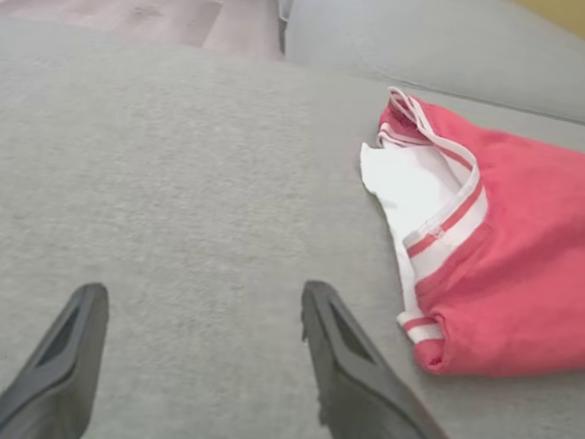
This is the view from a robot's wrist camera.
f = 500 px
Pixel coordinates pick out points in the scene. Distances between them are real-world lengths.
the spot at (340, 409) ↔ the spot at (272, 397) distance:
8 cm
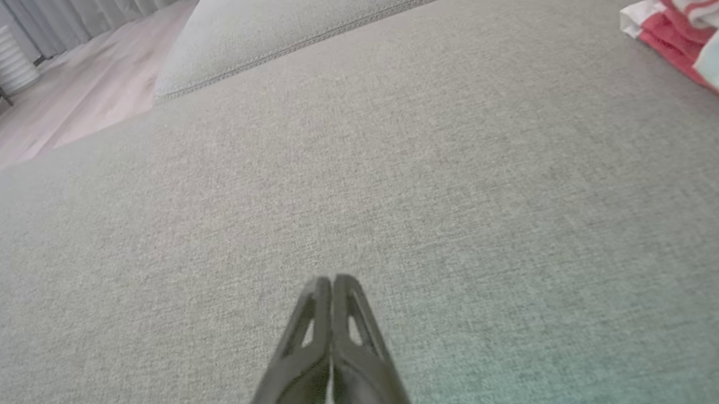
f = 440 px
the spot at (554, 170) ↔ the spot at (193, 340) distance:
16 cm
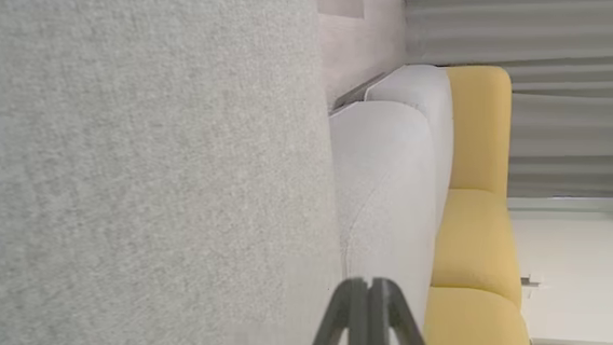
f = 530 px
the spot at (535, 40) ↔ the spot at (58, 166) distance:
372 cm
